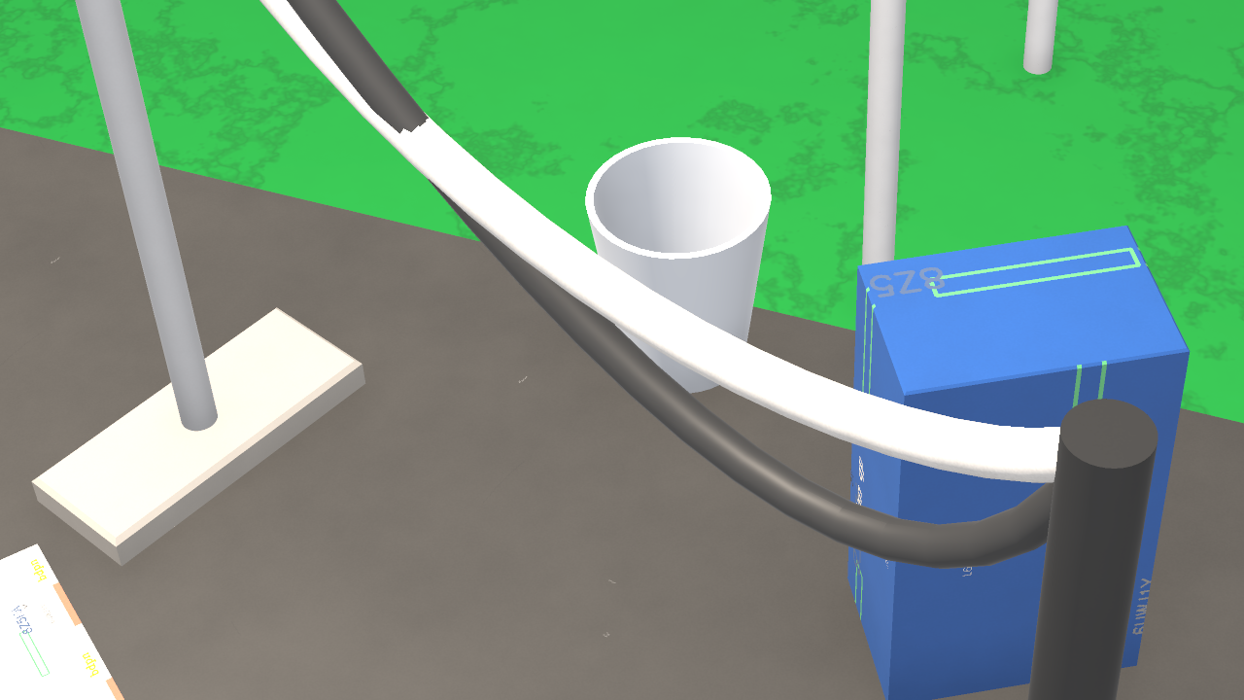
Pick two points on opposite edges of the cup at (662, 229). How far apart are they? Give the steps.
Real size ≈ 6.6 cm
Edges: (589, 217), (762, 247)
Size in the image = √((762 - 589)² + (247 - 217)²) = 176 px
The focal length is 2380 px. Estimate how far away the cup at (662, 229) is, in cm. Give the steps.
Distance from the camera = focal length · real size / size in the image = 2380 · 6.6 / 176 = 89.2 cm
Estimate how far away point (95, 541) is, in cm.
88.9
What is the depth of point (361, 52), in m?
0.683
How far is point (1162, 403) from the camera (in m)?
0.739
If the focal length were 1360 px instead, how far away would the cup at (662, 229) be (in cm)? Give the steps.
Distance from the camera = focal length · real size / size in the image = 1360 · 6.6 / 176 = 51.0 cm
